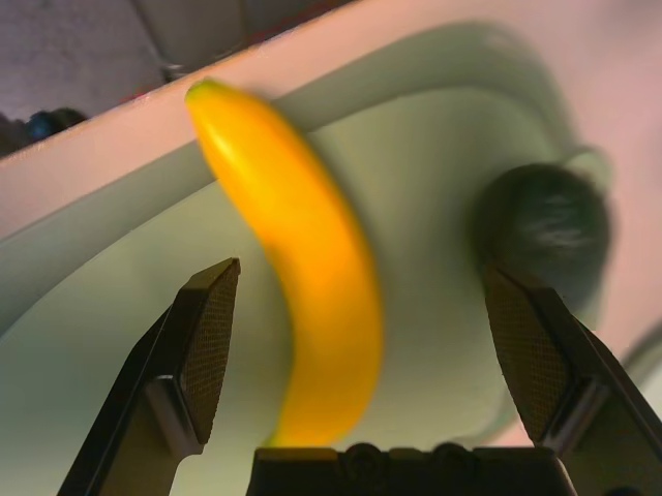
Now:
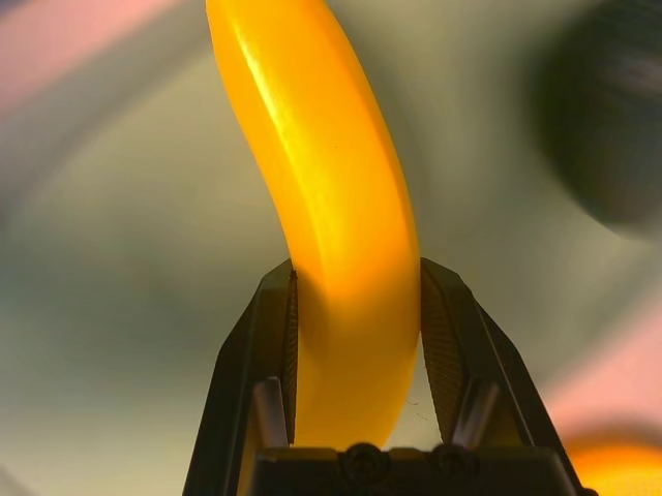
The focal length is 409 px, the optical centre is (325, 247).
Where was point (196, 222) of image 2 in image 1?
hidden
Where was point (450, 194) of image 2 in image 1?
[399, 298]
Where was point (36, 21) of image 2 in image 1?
[76, 142]
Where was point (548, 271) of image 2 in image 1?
[472, 361]
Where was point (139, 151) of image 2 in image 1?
[147, 250]
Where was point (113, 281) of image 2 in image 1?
[108, 358]
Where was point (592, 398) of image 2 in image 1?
hidden
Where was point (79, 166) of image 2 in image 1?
[93, 260]
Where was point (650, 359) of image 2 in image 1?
hidden
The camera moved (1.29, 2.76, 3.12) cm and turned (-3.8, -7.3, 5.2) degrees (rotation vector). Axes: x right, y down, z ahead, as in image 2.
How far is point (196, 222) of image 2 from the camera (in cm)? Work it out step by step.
Match in image 1: hidden, so can't triangulate
Depth ~ 14.1 cm
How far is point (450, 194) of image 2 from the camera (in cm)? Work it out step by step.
Match in image 1: (399, 298)
Lens distortion: small
With the camera's turn undone = (399, 298) rotated by (3.8, 7.3, -5.2) degrees = (457, 262)
Shift in y = 262 - 194 = 68 px
Pixels from centre = 262 - 247 = 15 px
Depth = (focal length * move down - pixels from centre * move ahead) / shift = (409 * 2.76 - 15 * 3.12) / 68 = (1128.84 - 46.8) / 68 = 1082.04 / 68 = 15.9 cm
